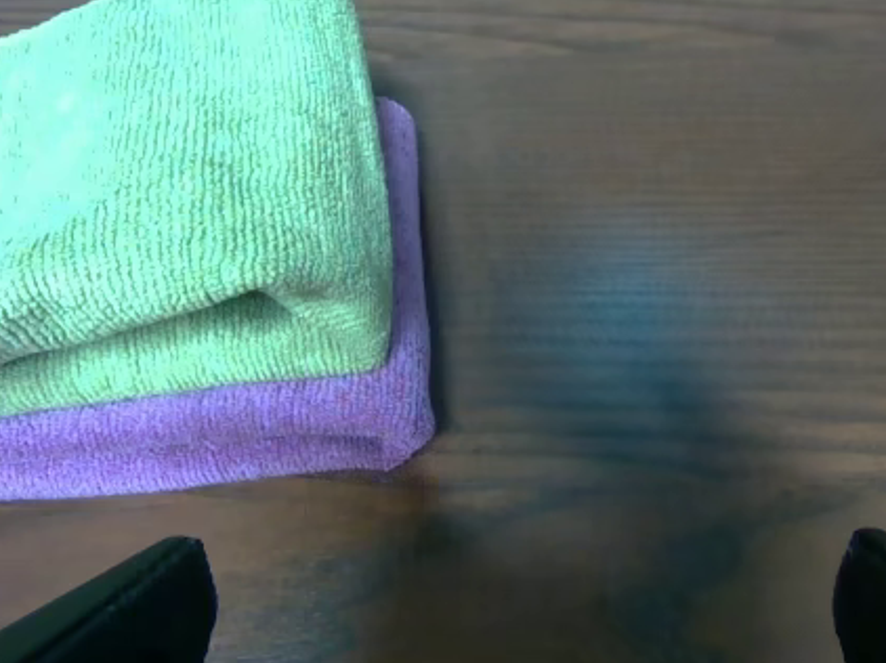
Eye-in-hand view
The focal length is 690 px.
How far am I from the purple cloth located at (242, 431), measured at the fingertips?
Answer:
Around 9.9 centimeters.
My fingers vs the lime-green cloth located at (112, 206): how far apart, left to right?
Answer:
Left by 7.8 centimeters.
How much more must the gripper move forward for its fingers to be level with the lime-green cloth located at (112, 206)?
Answer:
Around 6.0 centimeters.
